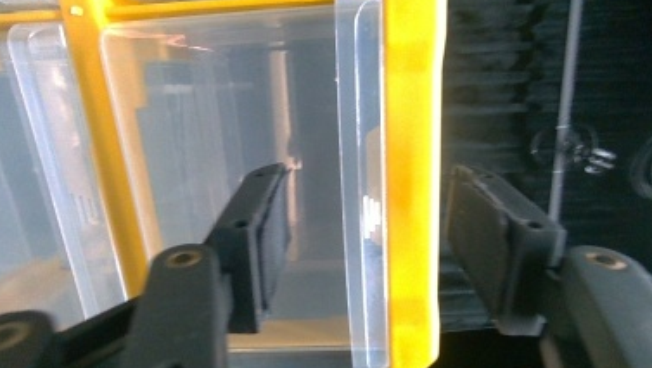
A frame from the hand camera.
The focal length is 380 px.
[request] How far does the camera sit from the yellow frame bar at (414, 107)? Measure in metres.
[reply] Somewhere near 0.11 m.
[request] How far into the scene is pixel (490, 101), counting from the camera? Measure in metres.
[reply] Roughly 1.97 m.
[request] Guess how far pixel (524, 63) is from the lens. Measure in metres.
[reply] Roughly 1.92 m.
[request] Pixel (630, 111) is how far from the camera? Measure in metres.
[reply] Pixel (630, 111) sits about 1.87 m away.
